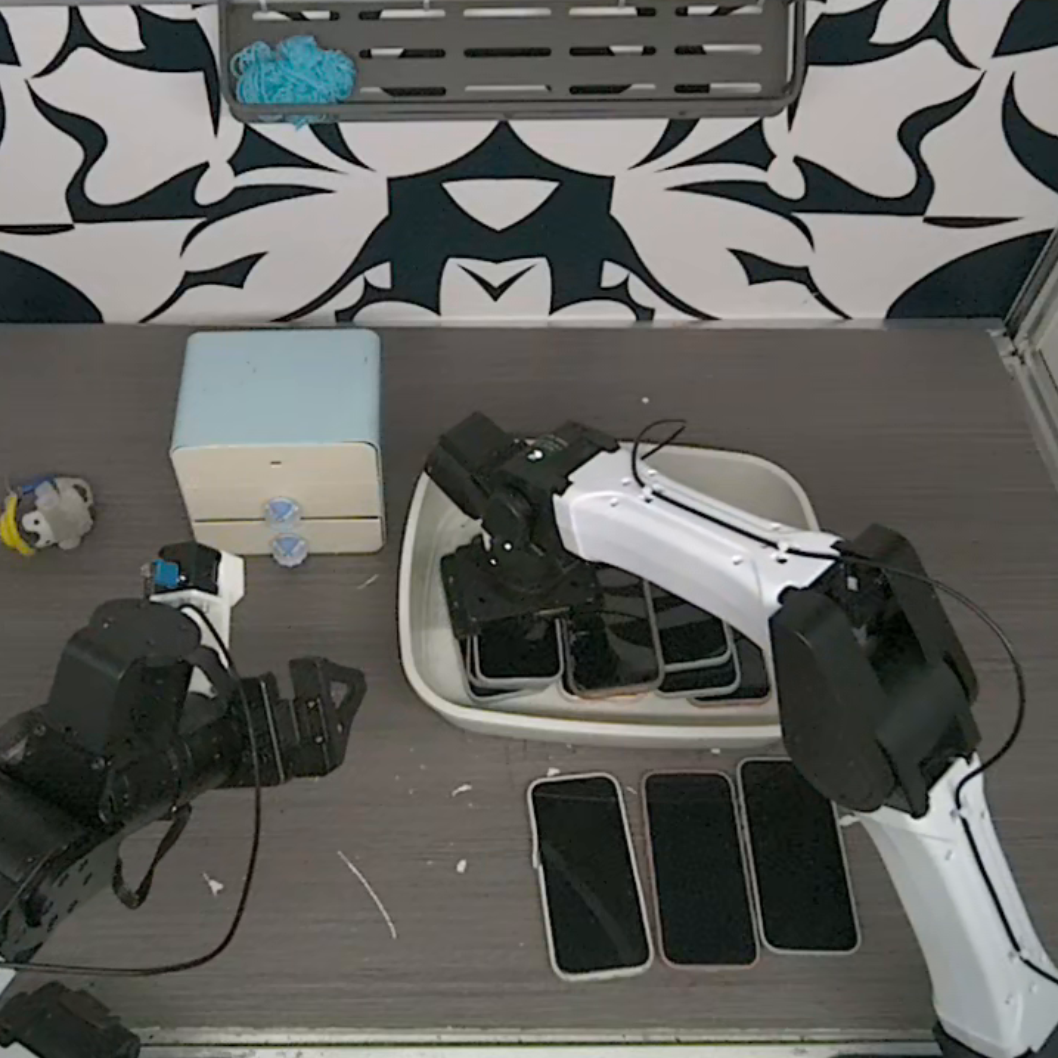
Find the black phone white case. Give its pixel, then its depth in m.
(697, 849), 0.862 m
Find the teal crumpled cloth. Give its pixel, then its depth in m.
(295, 71), 0.922 m
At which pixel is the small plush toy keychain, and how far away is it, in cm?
(49, 509), 101.4 cm
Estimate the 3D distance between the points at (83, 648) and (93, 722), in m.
0.04
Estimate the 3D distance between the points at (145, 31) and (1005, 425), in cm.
93.5
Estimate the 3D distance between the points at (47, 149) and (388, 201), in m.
0.34
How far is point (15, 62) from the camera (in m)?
1.02
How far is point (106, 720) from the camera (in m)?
0.53
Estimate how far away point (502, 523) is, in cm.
74.0
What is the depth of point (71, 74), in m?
1.02
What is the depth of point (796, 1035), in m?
0.80
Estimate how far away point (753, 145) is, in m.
1.10
